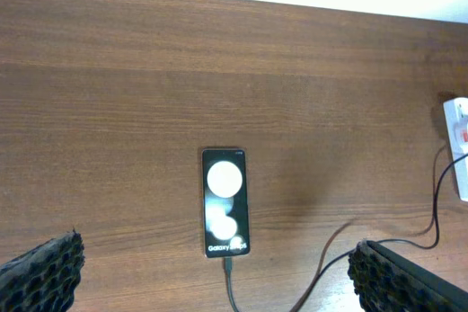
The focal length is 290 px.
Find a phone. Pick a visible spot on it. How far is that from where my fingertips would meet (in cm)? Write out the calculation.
Where the fingertips would meet: pixel (220, 254), depth ≈ 9.5 cm
Phone: pixel (225, 205), depth ≈ 45.5 cm
Forward = object depth − fingertip depth = 45.5 − 9.5 = 36.0 cm
Right of the fingertips ≈ 0.5 cm
Down from the fingertips ≈ 5.1 cm
Distance = √(forward² + right² + down²) = √(36.0² + 0.5² + 5.1²) = 36.4 cm
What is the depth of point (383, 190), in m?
0.536
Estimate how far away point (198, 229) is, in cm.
44.4
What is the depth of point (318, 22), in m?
0.572
